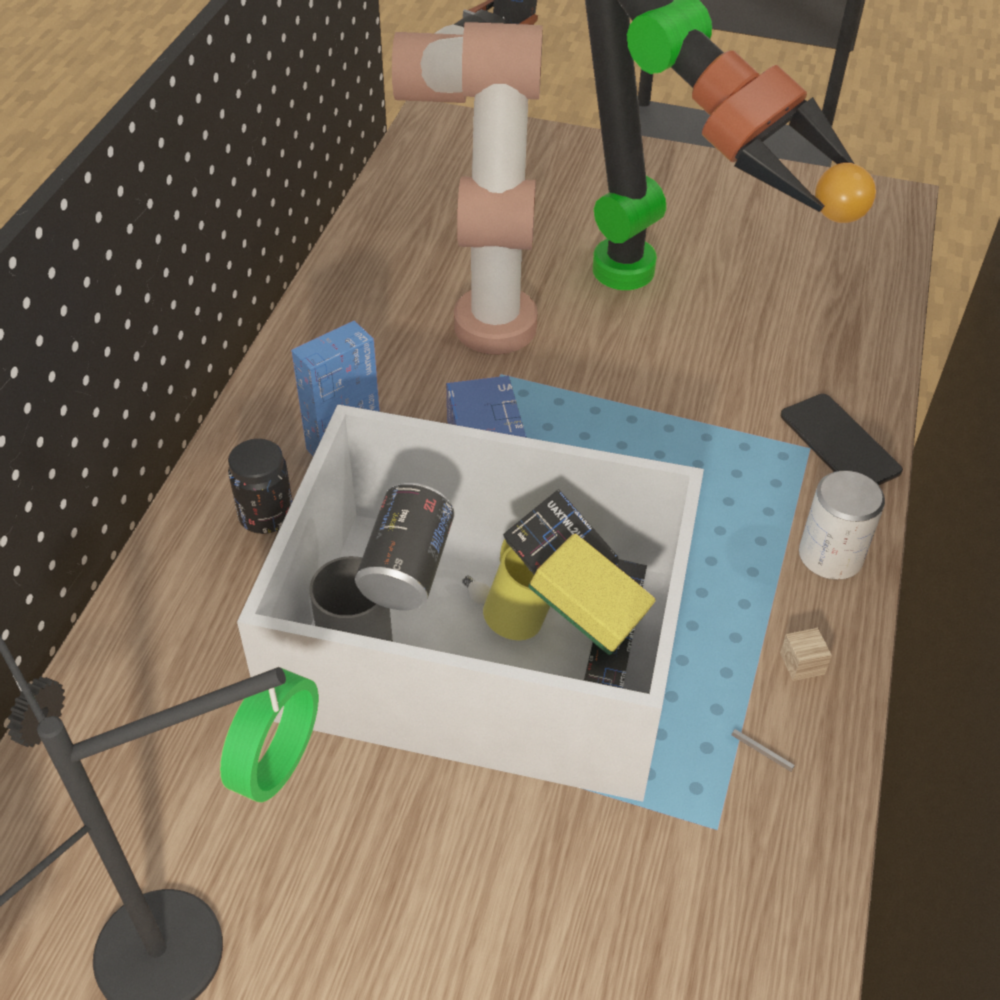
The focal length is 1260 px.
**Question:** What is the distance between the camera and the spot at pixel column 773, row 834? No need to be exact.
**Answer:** 4 ft

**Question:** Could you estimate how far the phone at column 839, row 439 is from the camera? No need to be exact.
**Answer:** 5 ft

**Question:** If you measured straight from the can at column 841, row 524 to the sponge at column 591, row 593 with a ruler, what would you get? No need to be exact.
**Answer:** 1 ft

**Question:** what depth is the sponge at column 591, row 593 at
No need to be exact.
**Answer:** 4 ft

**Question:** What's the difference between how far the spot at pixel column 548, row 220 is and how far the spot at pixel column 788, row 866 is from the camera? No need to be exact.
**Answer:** 2 ft

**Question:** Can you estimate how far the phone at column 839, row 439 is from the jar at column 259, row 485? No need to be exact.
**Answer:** 2 ft

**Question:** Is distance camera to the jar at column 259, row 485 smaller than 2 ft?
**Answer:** no

